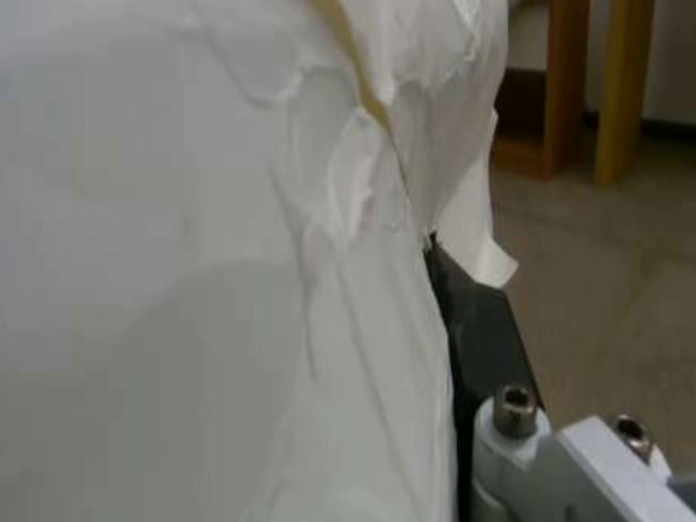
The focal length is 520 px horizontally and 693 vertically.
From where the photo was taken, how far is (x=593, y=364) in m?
1.023

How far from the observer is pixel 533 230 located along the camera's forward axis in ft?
4.884

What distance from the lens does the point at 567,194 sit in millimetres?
1640

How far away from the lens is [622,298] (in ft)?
3.872

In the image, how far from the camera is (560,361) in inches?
41.28

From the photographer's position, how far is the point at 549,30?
62.95 inches

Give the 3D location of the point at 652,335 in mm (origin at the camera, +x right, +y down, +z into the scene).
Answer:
(655, 120, 1068)

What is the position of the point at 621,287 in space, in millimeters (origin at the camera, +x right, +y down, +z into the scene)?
(663, 48, 1210)

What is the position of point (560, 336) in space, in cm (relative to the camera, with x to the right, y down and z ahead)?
(47.0, 12.5, 110.7)

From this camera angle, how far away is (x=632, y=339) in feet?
3.497

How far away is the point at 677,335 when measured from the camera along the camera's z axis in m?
1.056

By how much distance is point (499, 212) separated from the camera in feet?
5.238
